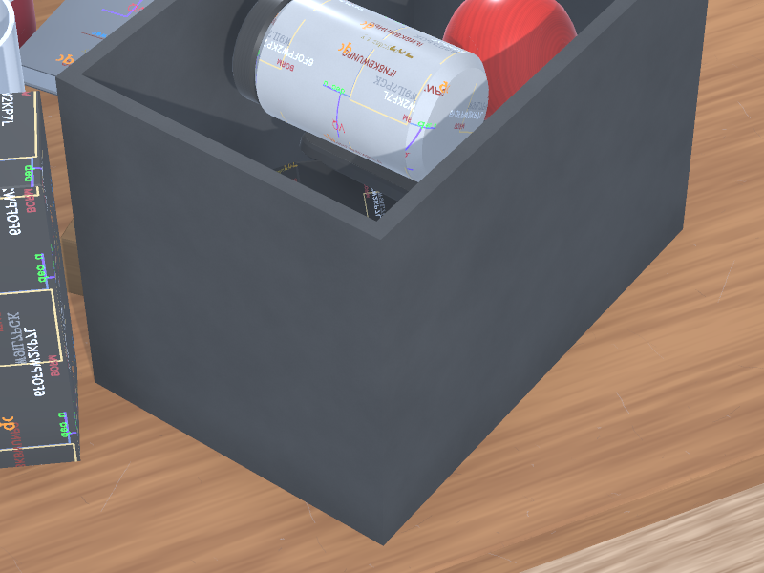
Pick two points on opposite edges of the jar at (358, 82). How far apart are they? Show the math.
Physical span ≈ 7.0 cm
Opposite edges: (333, 142), (386, 17)
Span in pixels = √((386 - 333)² + (142 - 17)²) = 136 px
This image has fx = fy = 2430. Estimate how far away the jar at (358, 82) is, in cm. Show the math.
Depth = focal length × physical span / span in pixels = 2430 × 7.0 / 136 = 125.1 cm
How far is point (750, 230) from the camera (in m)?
1.441
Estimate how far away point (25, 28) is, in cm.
156.1
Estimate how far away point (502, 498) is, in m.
1.293
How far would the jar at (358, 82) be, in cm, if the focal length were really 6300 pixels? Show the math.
Depth = focal length × physical span / span in pixels = 6300 × 7.0 / 136 = 324.3 cm
